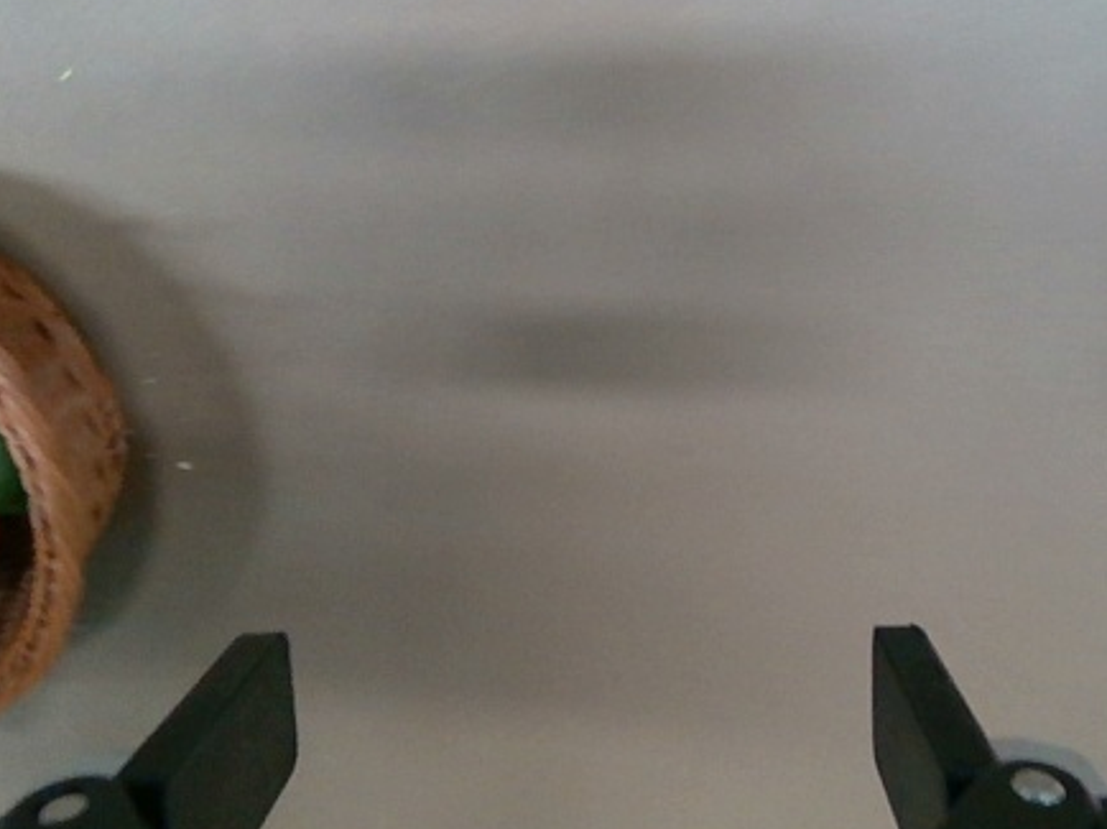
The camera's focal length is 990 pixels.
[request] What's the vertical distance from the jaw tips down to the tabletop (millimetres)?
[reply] 211
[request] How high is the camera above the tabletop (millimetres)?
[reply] 346
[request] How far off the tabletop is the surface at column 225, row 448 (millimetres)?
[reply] 0
